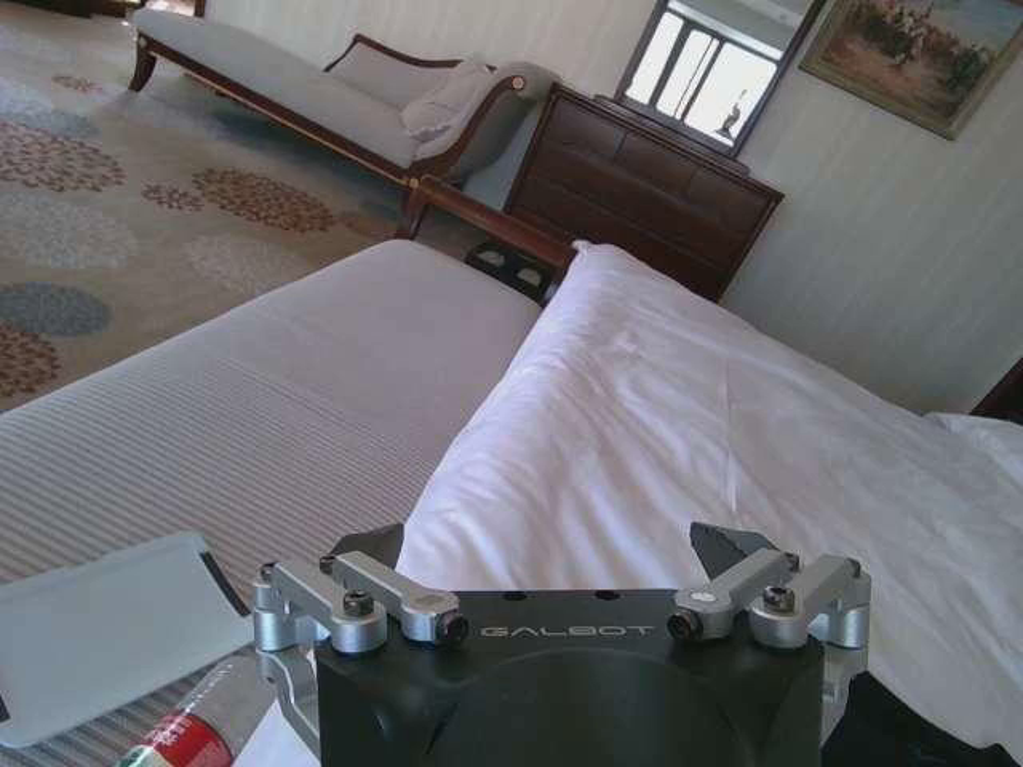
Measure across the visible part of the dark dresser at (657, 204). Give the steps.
True size ≈ 112.7 cm
Edges: (532, 144), (748, 248)
Size in the image = √((748 - 532)² + (248 - 144)²) = 240 px
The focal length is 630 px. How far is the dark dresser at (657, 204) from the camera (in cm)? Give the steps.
Distance = focal length × true size / size in the image = 630 × 112.7 / 240 = 295.8 cm
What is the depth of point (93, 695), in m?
0.476
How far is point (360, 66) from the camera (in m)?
3.381
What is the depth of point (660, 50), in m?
3.083
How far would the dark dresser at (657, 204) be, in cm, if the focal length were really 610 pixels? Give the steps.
Distance = focal length × true size / size in the image = 610 × 112.7 / 240 = 286.4 cm
